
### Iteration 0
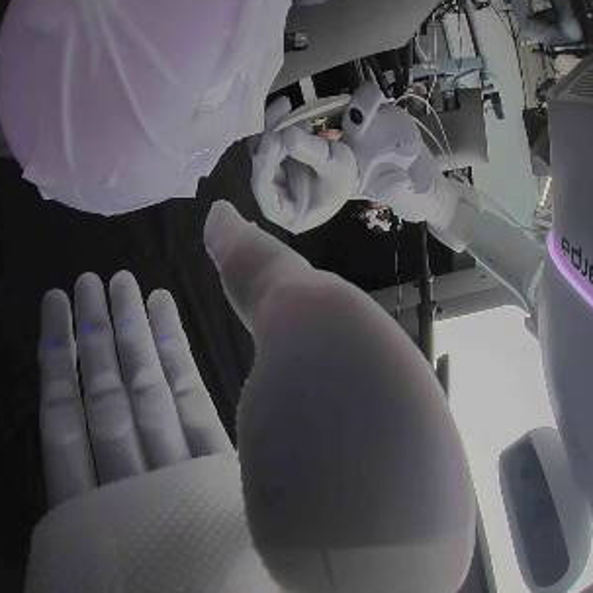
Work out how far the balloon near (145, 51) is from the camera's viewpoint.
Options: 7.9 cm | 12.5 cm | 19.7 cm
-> 7.9 cm
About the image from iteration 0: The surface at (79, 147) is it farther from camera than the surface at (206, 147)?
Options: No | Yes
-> No
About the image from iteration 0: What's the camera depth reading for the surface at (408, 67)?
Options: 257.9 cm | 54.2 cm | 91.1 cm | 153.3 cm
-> 54.2 cm

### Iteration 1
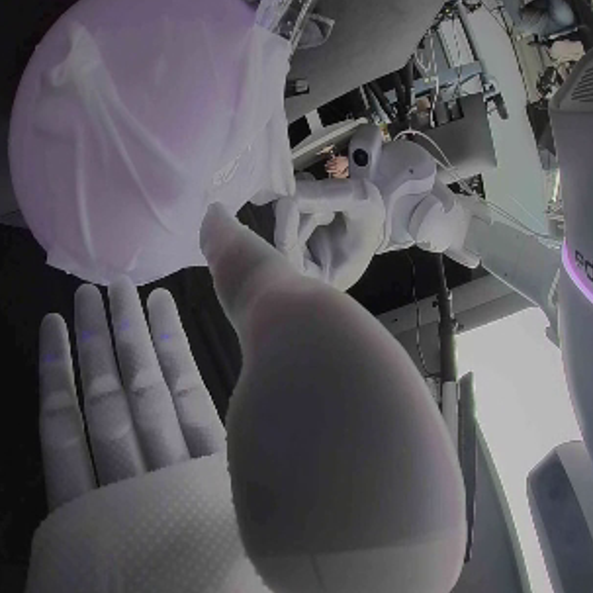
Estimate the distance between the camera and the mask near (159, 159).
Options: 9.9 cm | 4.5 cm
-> 9.9 cm
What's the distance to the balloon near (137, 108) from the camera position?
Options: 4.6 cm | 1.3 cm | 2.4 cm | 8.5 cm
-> 8.5 cm
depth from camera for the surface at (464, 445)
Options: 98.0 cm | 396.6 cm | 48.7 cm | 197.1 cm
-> 48.7 cm
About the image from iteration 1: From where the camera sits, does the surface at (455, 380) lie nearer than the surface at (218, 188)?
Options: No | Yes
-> No
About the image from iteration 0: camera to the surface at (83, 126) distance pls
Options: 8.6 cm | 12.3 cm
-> 8.6 cm
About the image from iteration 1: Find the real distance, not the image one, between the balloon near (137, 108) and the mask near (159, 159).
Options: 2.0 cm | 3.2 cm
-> 2.0 cm
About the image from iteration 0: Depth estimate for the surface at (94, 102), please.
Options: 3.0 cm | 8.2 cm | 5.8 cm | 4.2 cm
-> 8.2 cm
